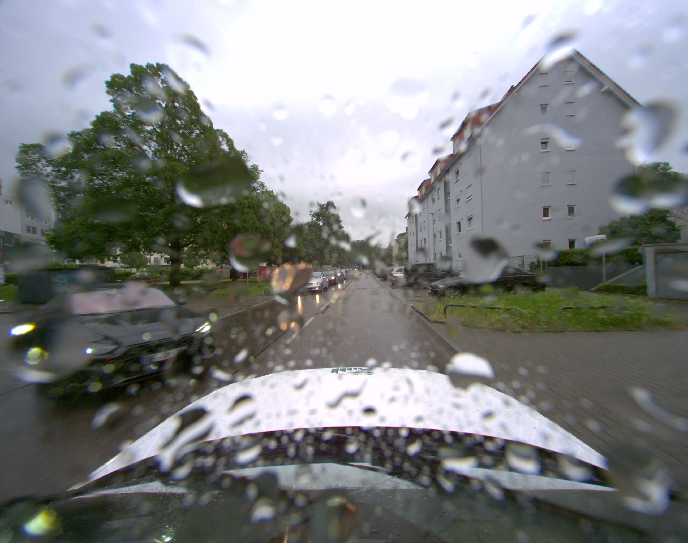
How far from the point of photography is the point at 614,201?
67.6ft

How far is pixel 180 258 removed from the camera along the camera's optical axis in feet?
61.6

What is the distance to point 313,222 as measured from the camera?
37.0 m

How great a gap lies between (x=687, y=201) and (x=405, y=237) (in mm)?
42569

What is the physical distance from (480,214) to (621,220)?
8792 millimetres

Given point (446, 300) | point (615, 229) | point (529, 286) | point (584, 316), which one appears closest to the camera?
point (584, 316)

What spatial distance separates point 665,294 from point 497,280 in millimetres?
5099

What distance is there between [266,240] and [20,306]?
12.2m

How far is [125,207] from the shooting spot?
46.0 feet

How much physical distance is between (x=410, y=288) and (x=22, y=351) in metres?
15.3

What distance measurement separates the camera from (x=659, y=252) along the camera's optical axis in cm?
883

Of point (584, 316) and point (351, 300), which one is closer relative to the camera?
point (584, 316)

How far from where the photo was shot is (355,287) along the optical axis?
18.8 metres

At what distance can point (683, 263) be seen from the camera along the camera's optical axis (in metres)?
8.20

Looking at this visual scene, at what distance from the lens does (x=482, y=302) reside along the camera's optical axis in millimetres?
7103

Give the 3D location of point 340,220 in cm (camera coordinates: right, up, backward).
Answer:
(-126, 764, -4023)

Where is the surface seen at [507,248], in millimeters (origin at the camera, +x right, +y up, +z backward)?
(12991, 1751, -21135)

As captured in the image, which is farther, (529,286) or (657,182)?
(657,182)

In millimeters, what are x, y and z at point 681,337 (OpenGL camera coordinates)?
(5917, -1193, -4581)

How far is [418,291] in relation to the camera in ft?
46.8

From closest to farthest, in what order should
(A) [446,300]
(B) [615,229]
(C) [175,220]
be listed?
(A) [446,300] < (C) [175,220] < (B) [615,229]

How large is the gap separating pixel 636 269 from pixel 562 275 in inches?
148
